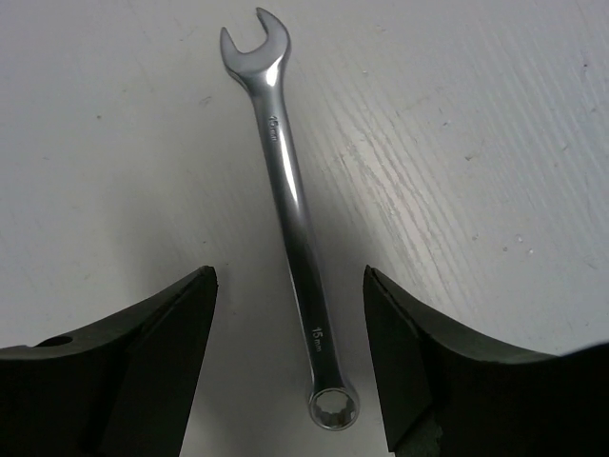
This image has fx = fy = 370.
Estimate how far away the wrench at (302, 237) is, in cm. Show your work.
True span: about 17.1 cm
Edge pixels: (256, 49), (349, 425)
Span in pixels = sqrt((349 - 256)^2 + (425 - 49)^2) = 387 px
Depth = focal length * true span / span in pixels = 370 * 17.1 / 387 = 16.3 cm
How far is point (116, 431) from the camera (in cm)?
7.2
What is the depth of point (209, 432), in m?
0.175
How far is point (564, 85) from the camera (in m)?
0.151
